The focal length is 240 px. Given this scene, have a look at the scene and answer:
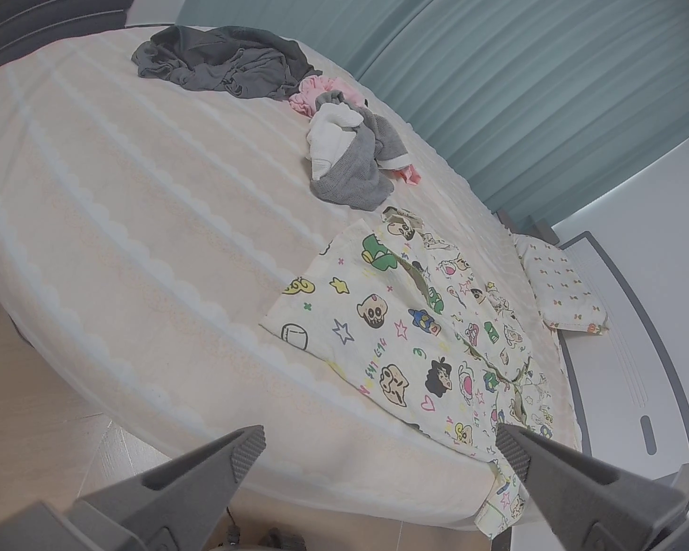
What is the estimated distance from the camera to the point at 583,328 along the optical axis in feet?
2.49

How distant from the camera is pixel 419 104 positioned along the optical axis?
1.31 m

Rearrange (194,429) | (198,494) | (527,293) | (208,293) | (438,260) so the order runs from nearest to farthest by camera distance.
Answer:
(198,494)
(194,429)
(208,293)
(438,260)
(527,293)

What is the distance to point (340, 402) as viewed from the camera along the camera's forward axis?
0.663ft

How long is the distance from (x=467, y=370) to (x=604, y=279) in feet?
4.21

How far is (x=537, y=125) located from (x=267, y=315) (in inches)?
71.67

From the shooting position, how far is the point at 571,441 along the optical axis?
17.90 inches

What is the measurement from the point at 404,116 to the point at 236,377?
1682 millimetres

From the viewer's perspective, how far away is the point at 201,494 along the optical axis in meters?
0.05

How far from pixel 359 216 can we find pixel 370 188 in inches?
2.12

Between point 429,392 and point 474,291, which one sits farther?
point 474,291

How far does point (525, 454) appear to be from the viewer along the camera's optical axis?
0.174 feet

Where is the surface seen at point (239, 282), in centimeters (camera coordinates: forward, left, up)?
(21.5, 9.5, -0.5)

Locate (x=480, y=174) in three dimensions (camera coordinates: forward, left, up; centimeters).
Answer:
(145.8, -89.4, 71.2)

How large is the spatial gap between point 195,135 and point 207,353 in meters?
0.29

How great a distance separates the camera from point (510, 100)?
3.598ft

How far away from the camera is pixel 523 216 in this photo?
1540mm

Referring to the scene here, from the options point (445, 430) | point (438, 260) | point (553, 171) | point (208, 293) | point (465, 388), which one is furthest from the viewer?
point (553, 171)

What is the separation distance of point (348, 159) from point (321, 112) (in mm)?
140

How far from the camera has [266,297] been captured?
0.22m

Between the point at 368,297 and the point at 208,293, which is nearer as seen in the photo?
the point at 208,293

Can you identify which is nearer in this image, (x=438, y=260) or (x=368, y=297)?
(x=368, y=297)

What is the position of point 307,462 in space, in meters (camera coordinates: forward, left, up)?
(0.165, 0.035, -0.150)
